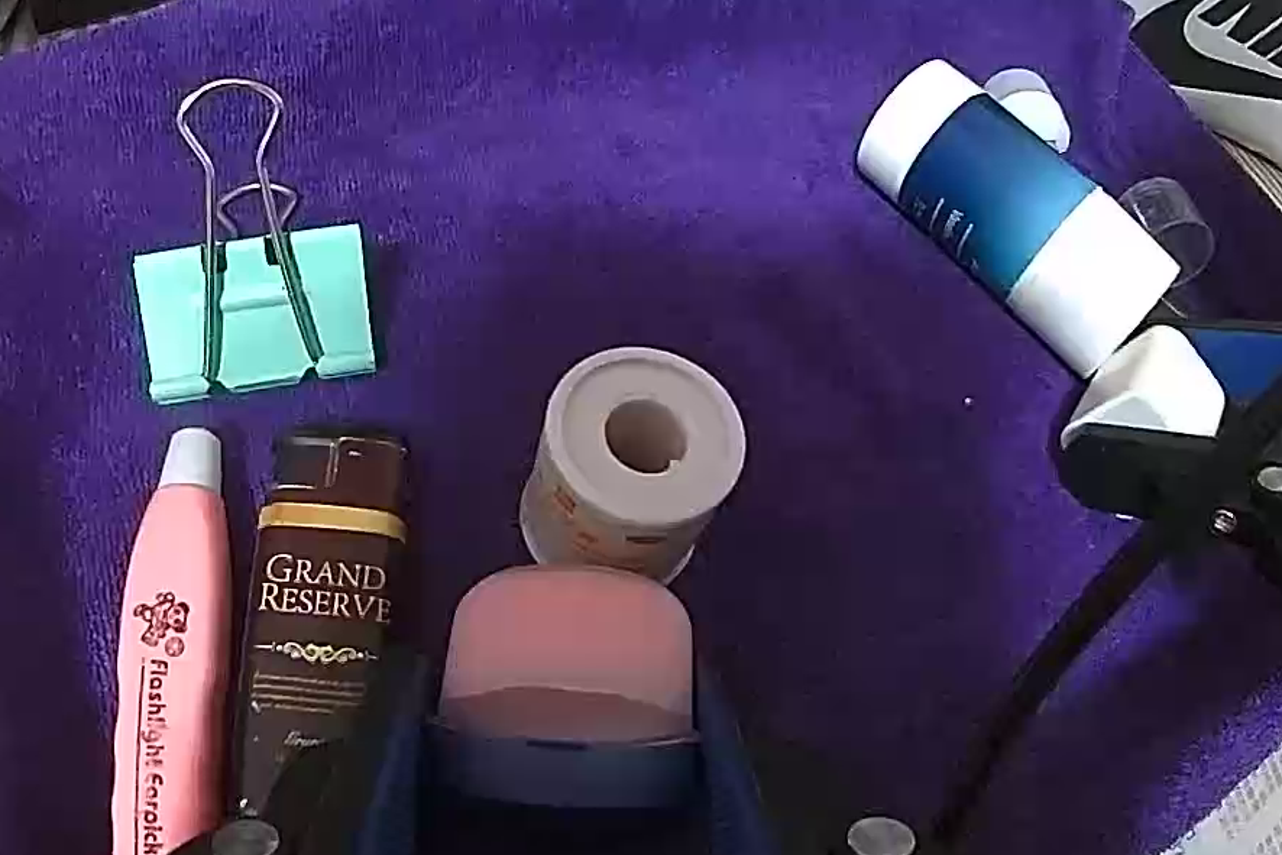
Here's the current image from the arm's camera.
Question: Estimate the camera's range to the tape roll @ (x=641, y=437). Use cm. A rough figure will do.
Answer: 13 cm

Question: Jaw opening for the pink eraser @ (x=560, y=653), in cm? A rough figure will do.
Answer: 3 cm

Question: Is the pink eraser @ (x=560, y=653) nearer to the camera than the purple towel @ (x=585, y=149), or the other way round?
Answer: the pink eraser

